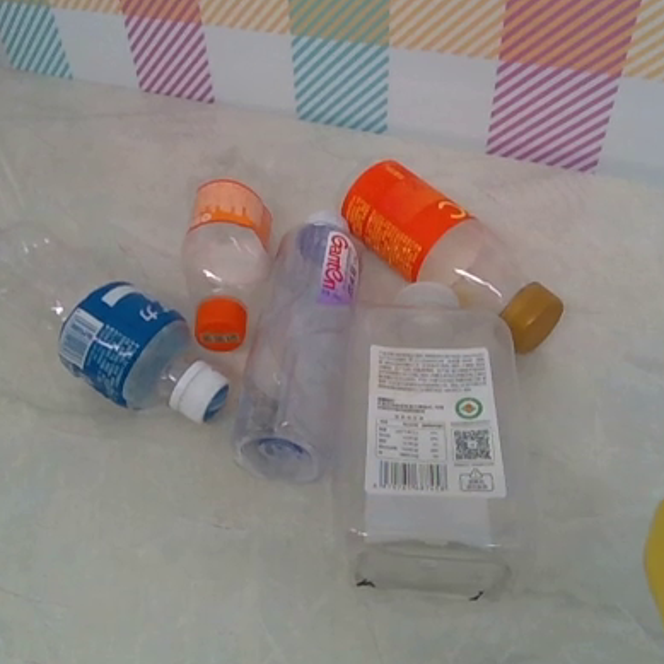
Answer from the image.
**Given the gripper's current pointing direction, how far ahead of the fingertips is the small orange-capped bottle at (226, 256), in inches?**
Roughly 12.2 inches.

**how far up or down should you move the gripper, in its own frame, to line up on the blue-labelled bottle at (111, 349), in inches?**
The TCP, moving up or down in the gripper's frame to center on the blue-labelled bottle at (111, 349), needs to go 4.6 inches down.

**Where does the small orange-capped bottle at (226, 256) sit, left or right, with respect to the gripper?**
The answer is left.

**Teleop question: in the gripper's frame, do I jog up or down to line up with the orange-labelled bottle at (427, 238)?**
To aim directly at the orange-labelled bottle at (427, 238), the end effector must shift, in its own frame, down.

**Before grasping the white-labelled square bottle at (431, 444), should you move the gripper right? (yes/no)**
yes

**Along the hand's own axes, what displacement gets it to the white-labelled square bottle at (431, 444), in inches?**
The gripper should go 2.3 inches right, 5.0 inches down and 6.9 inches forward.

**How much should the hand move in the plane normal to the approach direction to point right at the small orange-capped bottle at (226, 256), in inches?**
Aligning the claw with the small orange-capped bottle at (226, 256) in the gripper frame takes 1.9 inches left and 3.7 inches down.

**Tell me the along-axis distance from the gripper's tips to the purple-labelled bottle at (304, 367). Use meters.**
It's 0.223 meters.

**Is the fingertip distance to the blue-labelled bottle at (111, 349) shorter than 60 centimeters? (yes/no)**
yes

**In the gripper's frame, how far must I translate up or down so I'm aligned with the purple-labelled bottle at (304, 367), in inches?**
The TCP, moving up or down in the gripper's own frame to center on the purple-labelled bottle at (304, 367), needs to go 4.7 inches down.

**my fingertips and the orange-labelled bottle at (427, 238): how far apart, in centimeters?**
It measures 32.6 centimeters.

